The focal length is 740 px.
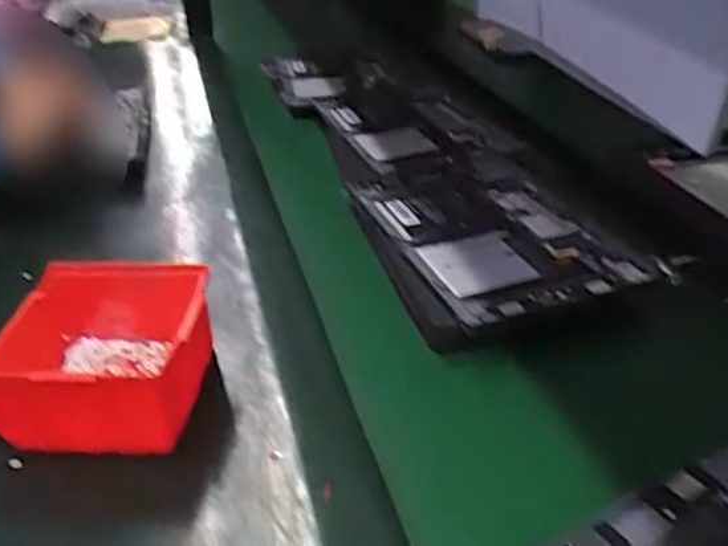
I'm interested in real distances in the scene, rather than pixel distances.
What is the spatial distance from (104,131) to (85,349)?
35.4 cm

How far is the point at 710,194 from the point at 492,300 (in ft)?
1.430

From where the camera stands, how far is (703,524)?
14.42 inches

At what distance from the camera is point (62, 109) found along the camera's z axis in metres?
0.861

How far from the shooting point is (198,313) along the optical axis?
19.72 inches

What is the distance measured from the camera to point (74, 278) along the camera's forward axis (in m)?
0.502

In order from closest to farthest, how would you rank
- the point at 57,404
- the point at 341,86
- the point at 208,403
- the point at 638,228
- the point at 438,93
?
the point at 57,404, the point at 208,403, the point at 638,228, the point at 438,93, the point at 341,86

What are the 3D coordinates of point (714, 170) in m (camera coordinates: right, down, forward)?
(0.375, -0.110, 0.802)

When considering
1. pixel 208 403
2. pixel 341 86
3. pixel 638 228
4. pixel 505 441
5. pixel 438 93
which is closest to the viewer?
pixel 208 403

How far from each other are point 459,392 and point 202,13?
0.966 meters

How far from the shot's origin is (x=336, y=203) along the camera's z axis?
737 millimetres

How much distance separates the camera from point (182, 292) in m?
0.498

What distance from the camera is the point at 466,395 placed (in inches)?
20.70

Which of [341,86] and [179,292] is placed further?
[341,86]

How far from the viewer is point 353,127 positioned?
0.860m

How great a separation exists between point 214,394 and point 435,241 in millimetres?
230

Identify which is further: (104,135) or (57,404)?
(104,135)

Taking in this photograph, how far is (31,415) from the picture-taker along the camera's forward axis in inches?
16.62

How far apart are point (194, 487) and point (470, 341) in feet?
0.688

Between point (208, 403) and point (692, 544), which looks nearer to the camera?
point (692, 544)

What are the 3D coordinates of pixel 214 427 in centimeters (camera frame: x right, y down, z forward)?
(-9.3, 9.6, 45.8)

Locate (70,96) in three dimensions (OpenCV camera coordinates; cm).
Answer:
(-35.2, -21.3, 87.8)

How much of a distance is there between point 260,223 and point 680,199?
0.403 m
